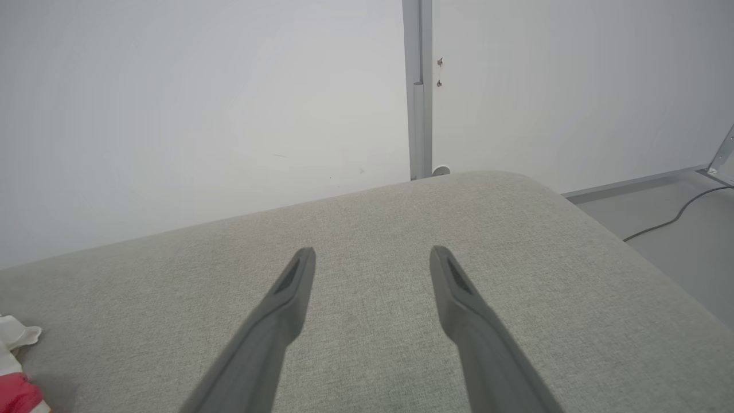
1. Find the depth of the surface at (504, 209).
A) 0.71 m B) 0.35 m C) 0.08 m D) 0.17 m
B)
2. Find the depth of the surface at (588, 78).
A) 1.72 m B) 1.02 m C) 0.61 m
C)
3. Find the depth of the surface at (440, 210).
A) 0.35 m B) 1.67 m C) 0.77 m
A)
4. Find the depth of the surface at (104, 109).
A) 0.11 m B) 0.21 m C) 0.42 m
C)
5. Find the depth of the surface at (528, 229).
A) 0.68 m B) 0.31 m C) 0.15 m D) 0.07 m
B)
